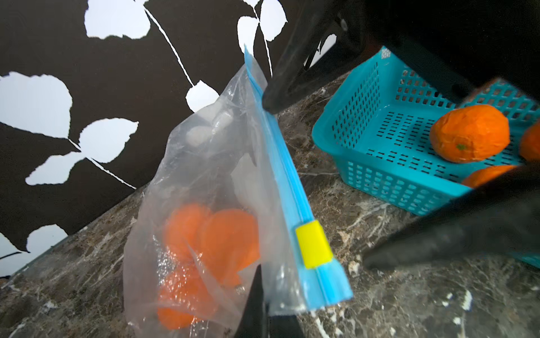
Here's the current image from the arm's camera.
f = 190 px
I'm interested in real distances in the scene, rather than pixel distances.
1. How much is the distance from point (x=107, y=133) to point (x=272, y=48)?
40.9 cm
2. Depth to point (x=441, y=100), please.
31.7 cm
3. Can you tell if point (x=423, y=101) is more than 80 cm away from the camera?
no
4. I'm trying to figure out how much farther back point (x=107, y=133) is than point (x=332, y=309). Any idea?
15.6 cm
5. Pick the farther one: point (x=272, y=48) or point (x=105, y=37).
point (x=272, y=48)
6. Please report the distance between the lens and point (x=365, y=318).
20.0 cm
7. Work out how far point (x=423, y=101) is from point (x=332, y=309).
35.2 cm
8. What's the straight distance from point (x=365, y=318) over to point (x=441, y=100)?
33.7 cm
